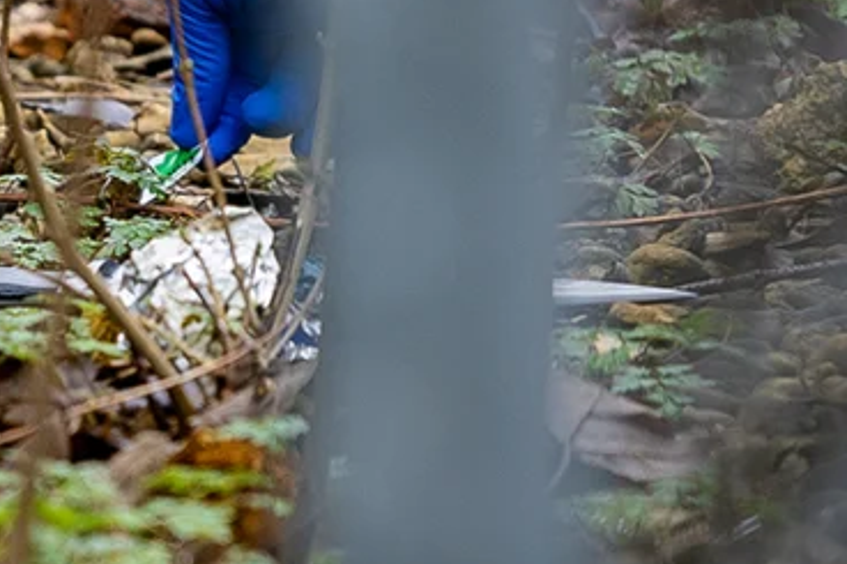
please estimate depth for the blue nitrile glove at pixel <245, 1>
Tell me briefly.
Roughly 50.1 in from the viewpoint.
How far is the fallen dry leaf at pixel <617, 433> from where the picture was taken? Answer in a sentence.
The fallen dry leaf at pixel <617, 433> sits about 40.1 in away.
Distance of the blue nitrile glove at pixel <245, 1> relative to the fallen dry leaf at pixel <617, 433>? Tell me briefly.
12.3 in or so.
need distance the spot at <514, 532> to the spot at <712, 132>
Tell me briefly.
It's about 18.6 in.
How much farther into the scene does the spot at <712, 132> lie than the spot at <514, 532>? Tell me briefly.
By about 17.5 in.
Camera-to-spot at <788, 507> range? Tell me briefly.
Its depth is about 35.7 in.
Estimate how far from the lens the spot at <111, 526> is. Tell me briefly.
Approximately 38.8 in.
How far are the spot at <111, 526> and the spot at <788, 507> from each other? Tell me briefly.
My estimate is 7.9 in.
